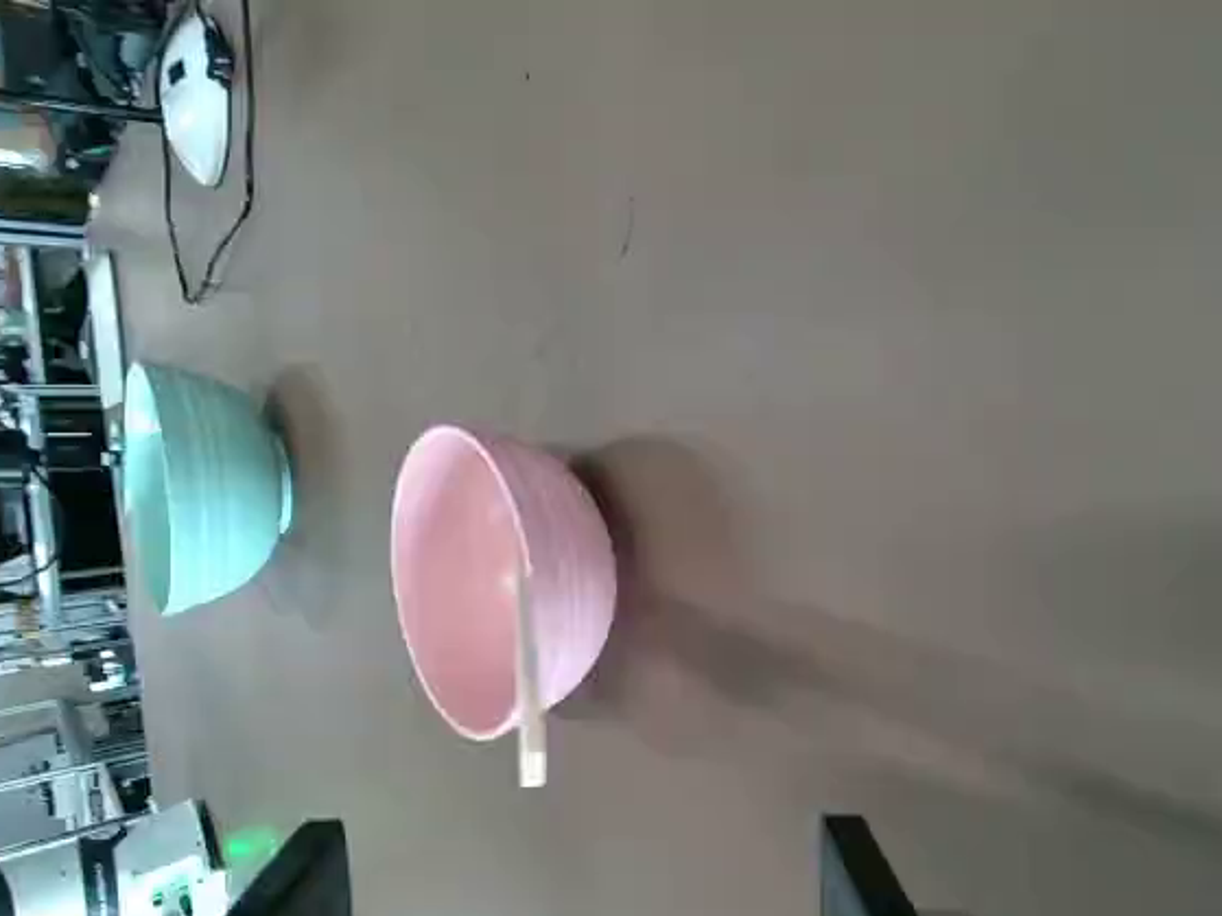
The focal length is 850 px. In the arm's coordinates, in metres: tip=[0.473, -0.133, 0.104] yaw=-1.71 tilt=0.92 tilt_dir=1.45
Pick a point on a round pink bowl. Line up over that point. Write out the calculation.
Round pink bowl: pixel (486, 508)
Spot straight below the gripper: (944, 698)
Offset right in the image ≈ -0.205 m
Offset up in the image ≈ 0.035 m
Image right, in the arm's axes = (cos(yaw), sin(yaw)) = (cos(-1.71), sin(-1.71)) = (-0.139, -0.990)
Image up, in the arm's axes = (-sin(yaw), cos(yaw)) = (0.990, -0.139)
Move = offset right × image right + offset up × image up = -0.205 × (-0.139, -0.990) + 0.035 × (0.990, -0.139) = (0.063, 0.198) m
Goal = tip + move = (0.473, -0.133) + (0.063, 0.198) = (0.536, 0.065) m
Length of the move = √(0.063² + 0.198²) = 0.208 m
Lined up to begin with (within 0.02 m)? 0.208 ≥ 0.02, so no
